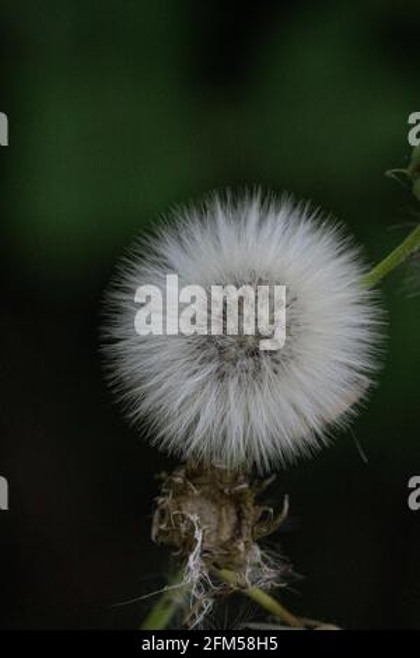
Operator: depth of the thin green stalk seen at <165, 605>
Options: 10.3 cm | 18.5 cm | 5.7 cm | 33.3 cm
Robot: 18.5 cm
Operator: Tell me the width of the white feathery seed seen at <234, 370> in the real world.
Options: 1.6 cm | 2.8 cm
Robot: 2.8 cm
Operator: If you stretched a string from the thin green stalk seen at <165, 605> straight to the white feathery seed seen at <234, 370>, how long would it be?
Options: 3.2 cm | 2.2 cm
Robot: 3.2 cm
